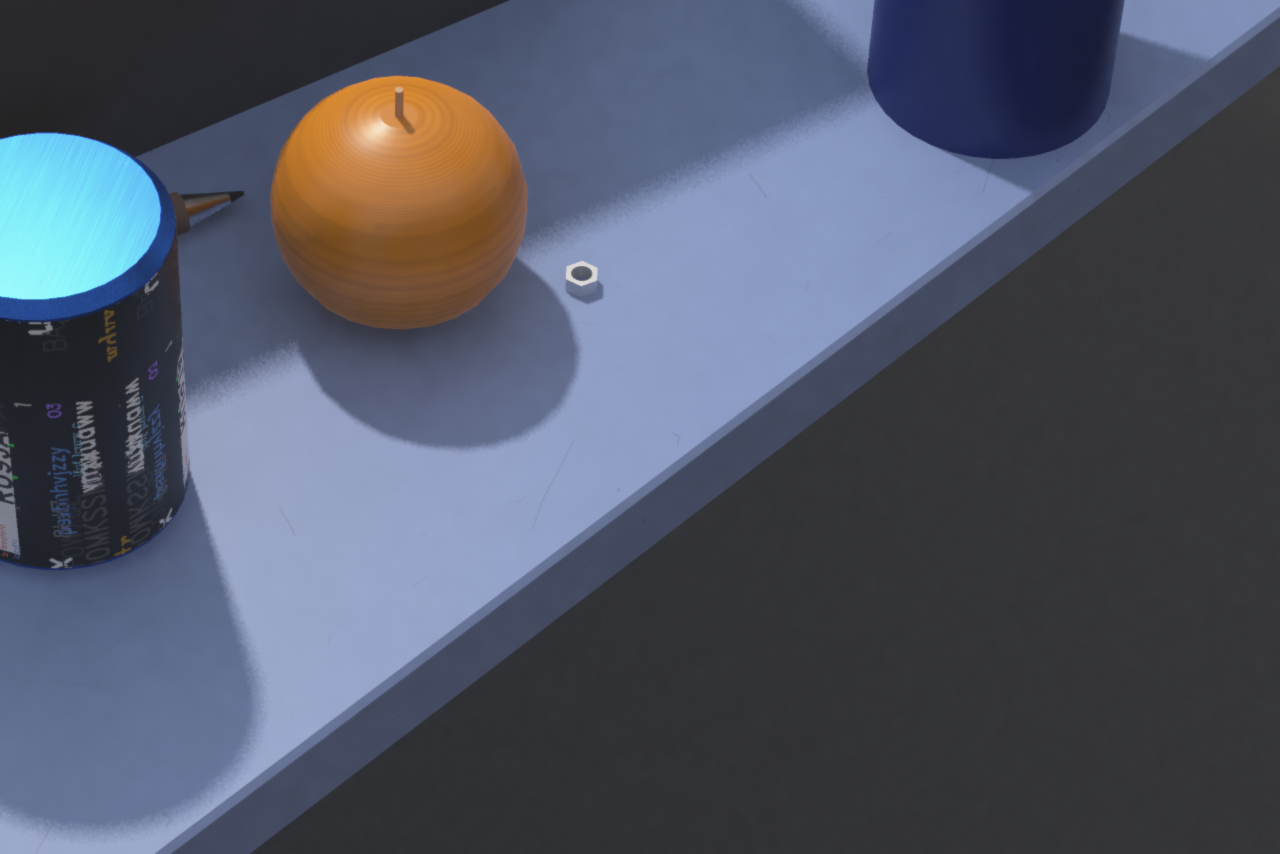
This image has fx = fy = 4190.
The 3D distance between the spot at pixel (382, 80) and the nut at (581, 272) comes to 0.09 m.
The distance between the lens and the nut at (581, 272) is 1.30 m.
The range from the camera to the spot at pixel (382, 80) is 1.26 m.
